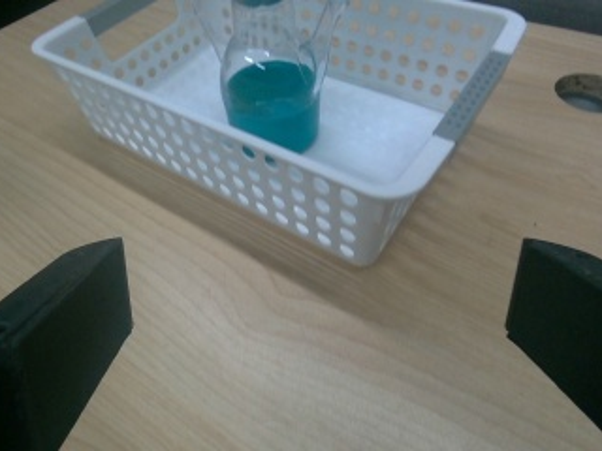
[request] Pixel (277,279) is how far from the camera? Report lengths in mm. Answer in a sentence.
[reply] In this image, the depth of pixel (277,279) is roughly 227 mm.
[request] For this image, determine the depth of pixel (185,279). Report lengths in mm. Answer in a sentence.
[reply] From where the picture was taken, pixel (185,279) is about 229 mm away.
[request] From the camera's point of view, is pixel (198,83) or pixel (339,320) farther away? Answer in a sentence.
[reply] Depth comparison of pixel (339,320) and pixel (198,83): the farther is pixel (198,83).
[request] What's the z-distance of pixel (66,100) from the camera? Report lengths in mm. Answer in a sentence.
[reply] From the viewpoint of this photo, pixel (66,100) is 342 mm away.
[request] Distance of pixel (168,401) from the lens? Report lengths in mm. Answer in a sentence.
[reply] Pixel (168,401) is at a depth of 189 mm.
